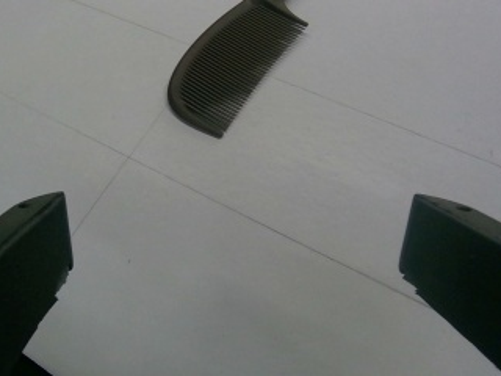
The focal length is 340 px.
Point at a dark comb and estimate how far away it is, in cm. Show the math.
Location: (224, 65)
Opposite edges: (201, 36), (259, 81)
Size in pixels = sqrt((259 - 201)**2 + (81 - 36)**2) = 73 px
True size ~ 5.0 cm
Distance from the camera = focal length * true size / size in pixels = 340 * 5.0 / 73 = 23.3 cm
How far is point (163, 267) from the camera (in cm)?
17.2
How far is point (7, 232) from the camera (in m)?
0.070
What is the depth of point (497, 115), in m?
0.201
